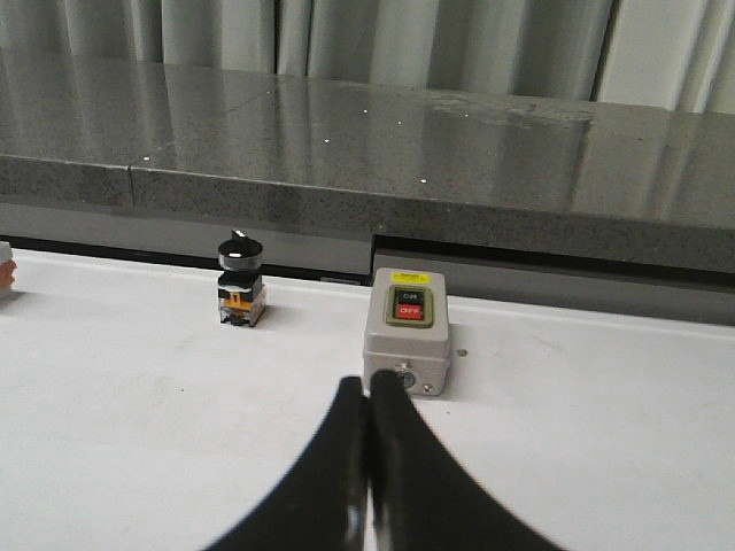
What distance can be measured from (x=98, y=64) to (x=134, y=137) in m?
0.499

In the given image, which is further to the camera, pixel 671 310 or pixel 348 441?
pixel 671 310

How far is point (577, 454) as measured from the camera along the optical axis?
1.174 ft

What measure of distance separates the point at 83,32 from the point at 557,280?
1002 millimetres

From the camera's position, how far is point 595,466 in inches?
13.77

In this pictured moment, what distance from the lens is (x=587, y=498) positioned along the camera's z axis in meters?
0.327

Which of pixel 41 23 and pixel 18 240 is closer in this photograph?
pixel 18 240

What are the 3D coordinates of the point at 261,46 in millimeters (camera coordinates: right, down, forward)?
(-185, -389, 1025)

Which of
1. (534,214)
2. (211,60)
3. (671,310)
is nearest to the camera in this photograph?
(534,214)

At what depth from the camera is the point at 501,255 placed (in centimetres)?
51.7

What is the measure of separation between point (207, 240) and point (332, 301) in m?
0.137

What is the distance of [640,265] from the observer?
507mm

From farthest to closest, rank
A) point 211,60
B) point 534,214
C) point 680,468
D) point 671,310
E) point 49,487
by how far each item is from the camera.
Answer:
1. point 211,60
2. point 671,310
3. point 534,214
4. point 680,468
5. point 49,487

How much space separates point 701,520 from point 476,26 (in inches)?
36.30

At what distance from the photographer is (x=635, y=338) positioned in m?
0.488

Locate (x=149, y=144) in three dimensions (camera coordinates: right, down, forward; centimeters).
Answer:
(-21.7, -12.0, 57.7)

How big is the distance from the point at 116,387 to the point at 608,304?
1.368 feet

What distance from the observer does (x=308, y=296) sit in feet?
1.688

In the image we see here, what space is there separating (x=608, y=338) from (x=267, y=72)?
79.9 centimetres

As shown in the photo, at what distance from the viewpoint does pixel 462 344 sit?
0.458m

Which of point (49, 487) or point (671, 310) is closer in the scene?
point (49, 487)

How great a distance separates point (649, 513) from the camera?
32.0cm

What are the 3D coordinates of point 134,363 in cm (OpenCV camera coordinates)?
(-16.6, 7.3, 41.1)
